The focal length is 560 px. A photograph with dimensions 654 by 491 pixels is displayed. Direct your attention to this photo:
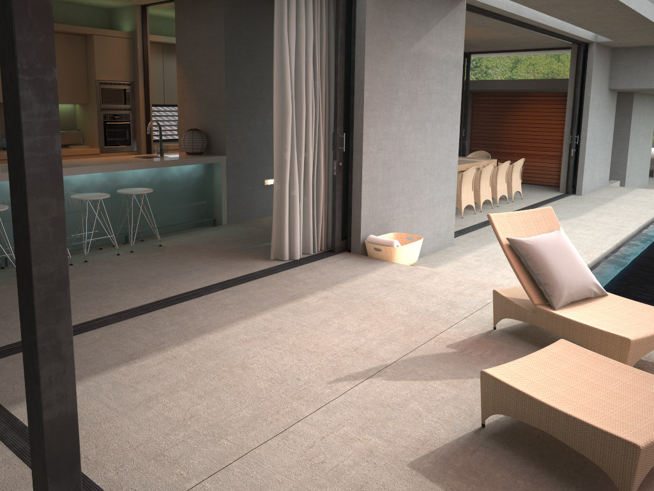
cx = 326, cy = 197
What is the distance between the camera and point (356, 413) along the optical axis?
2.93 meters

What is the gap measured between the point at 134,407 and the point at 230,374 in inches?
22.9

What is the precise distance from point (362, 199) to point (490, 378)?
337 centimetres

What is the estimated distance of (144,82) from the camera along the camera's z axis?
8356mm

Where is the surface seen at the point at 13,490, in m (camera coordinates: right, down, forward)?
(-1.27, 1.18, 2.29)

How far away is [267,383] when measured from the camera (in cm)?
324

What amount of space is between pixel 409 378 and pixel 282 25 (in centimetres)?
351

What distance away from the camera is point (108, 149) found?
8.18 m

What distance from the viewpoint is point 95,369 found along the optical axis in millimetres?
3367

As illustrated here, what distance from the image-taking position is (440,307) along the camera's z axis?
14.7ft

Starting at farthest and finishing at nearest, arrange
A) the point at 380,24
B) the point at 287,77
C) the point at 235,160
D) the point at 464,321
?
the point at 235,160 → the point at 380,24 → the point at 287,77 → the point at 464,321

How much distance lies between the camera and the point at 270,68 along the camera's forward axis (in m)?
7.68

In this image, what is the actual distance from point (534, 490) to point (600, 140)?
12.3m

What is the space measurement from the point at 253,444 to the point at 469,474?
987mm

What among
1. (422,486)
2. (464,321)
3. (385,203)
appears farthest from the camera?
(385,203)

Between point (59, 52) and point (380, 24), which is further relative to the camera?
point (59, 52)

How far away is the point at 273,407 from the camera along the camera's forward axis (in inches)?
117

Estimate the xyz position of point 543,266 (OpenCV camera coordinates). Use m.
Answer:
(1.46, 0.46, 3.81)

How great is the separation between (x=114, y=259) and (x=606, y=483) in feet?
15.4

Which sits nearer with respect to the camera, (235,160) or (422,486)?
(422,486)

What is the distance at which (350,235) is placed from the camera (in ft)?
20.1

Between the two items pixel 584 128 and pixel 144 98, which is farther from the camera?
pixel 584 128

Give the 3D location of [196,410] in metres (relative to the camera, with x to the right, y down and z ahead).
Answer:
(-0.68, 1.10, 2.94)
